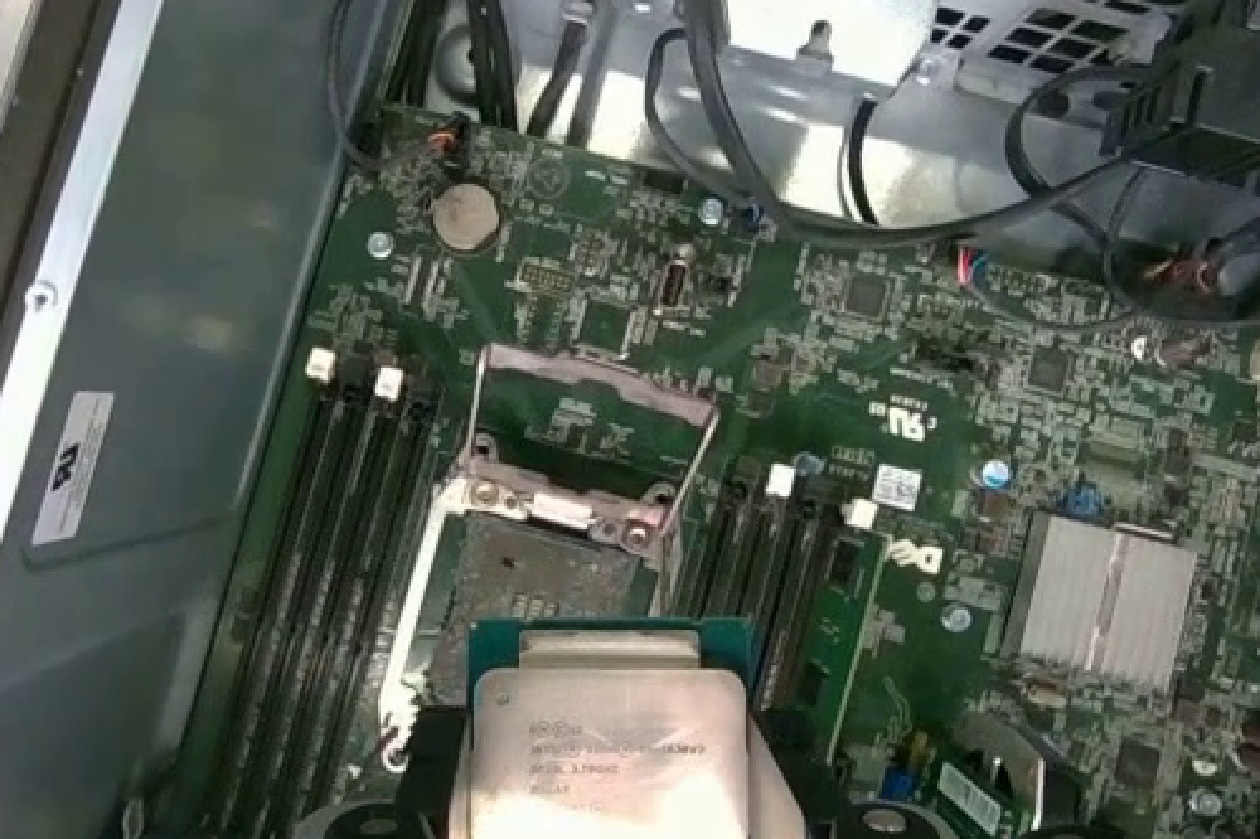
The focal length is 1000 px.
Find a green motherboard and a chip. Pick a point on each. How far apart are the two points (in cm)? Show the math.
Green motherboard: pixel (921, 454), depth ≈ 29.7 cm
Chip: pixel (870, 291), depth ≈ 30.1 cm
Difference in the image plane ≈ 5.1 cm
Depth difference = 30.1 − 29.7 = 0.4 cm
Straight-line distance = √(difference in the image plane² + depth difference²) = √(5.1² + 0.4²) = 5.1 cm
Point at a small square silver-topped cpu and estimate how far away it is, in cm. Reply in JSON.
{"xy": [606, 774], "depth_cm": 15.5}
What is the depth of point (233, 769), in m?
0.293
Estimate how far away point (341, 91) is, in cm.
28.9
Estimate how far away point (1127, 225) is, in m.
0.311
